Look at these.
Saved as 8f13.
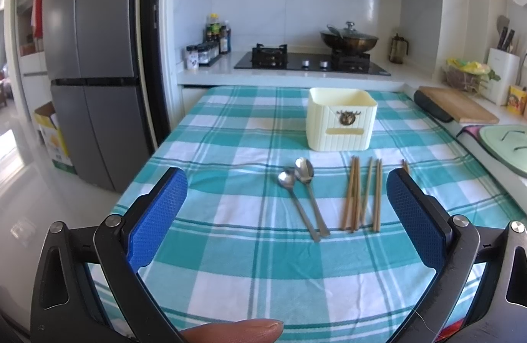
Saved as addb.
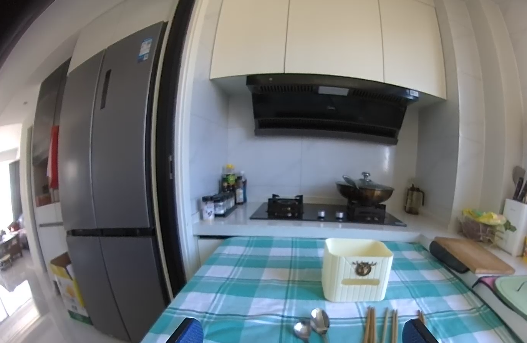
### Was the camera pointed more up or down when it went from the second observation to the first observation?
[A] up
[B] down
B

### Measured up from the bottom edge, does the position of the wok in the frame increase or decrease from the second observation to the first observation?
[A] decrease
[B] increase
B

